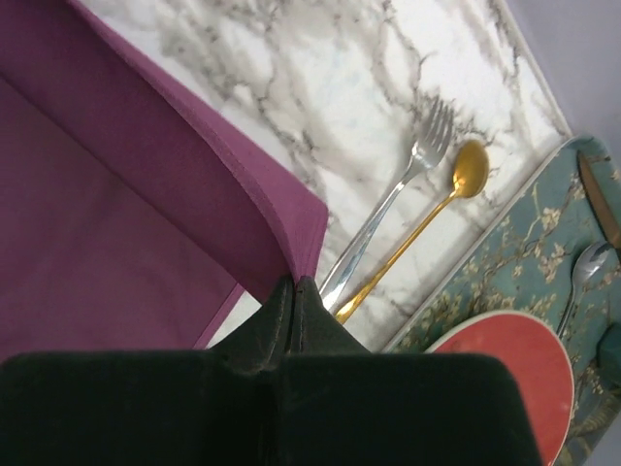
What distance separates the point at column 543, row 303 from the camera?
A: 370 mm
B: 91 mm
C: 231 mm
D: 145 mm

A: 370 mm

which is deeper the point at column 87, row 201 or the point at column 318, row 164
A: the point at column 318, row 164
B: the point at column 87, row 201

A: the point at column 318, row 164

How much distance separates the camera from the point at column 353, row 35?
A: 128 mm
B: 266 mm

B: 266 mm

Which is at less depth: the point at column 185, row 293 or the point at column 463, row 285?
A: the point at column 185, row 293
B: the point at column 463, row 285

A: the point at column 185, row 293

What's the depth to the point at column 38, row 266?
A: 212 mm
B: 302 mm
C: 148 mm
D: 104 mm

A: 212 mm

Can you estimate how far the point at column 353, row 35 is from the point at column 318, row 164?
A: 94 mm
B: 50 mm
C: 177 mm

A: 94 mm

